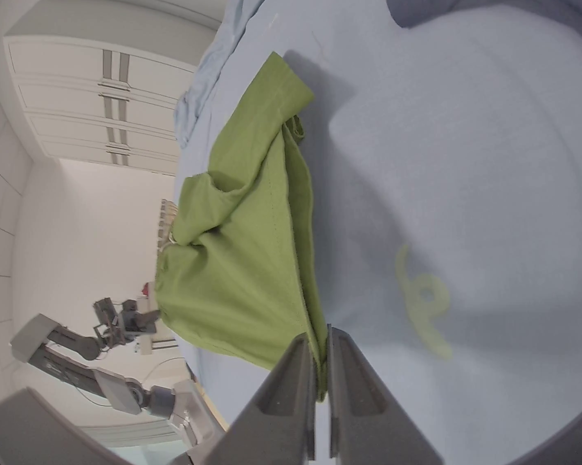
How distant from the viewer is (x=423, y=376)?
0.075 m

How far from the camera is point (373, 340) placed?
9.9cm

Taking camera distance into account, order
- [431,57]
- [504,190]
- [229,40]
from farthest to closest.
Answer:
1. [229,40]
2. [431,57]
3. [504,190]

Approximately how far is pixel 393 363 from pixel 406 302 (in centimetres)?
3.3

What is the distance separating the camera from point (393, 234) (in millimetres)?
96

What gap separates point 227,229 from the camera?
0.231 m

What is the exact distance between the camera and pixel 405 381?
0.081 metres

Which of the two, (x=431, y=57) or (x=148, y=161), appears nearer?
(x=431, y=57)

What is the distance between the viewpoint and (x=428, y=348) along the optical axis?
0.075m

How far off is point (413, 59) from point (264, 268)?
6.98 inches

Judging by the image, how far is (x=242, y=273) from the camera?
0.613 feet

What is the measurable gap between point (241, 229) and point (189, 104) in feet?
3.198

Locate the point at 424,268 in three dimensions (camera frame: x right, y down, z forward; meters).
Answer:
(0.058, 0.016, 0.081)

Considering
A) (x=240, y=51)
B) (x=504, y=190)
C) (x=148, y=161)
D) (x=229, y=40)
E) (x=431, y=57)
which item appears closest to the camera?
(x=504, y=190)

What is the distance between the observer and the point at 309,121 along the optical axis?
0.157 m

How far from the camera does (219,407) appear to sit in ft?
1.021

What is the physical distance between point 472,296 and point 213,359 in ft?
1.265

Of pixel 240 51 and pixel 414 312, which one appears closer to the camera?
pixel 414 312

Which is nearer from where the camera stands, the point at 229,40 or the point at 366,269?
the point at 366,269

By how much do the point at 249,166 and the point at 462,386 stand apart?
20.2 centimetres

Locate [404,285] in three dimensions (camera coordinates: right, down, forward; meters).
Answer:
(0.052, 0.025, 0.089)

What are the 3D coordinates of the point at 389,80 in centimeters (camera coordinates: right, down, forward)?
(5.6, -8.9, 9.8)

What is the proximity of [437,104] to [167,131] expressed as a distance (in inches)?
80.65
